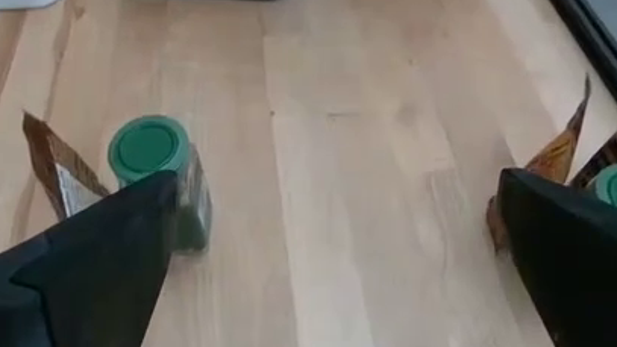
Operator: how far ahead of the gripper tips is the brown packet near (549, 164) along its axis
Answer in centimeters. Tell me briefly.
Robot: Estimated 17.7 centimeters.
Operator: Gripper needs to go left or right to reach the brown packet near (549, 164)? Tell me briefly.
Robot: right
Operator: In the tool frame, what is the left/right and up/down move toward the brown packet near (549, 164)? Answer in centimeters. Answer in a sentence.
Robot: It's 14.9 centimeters to the right and 8.5 centimeters down in the gripper's frame.
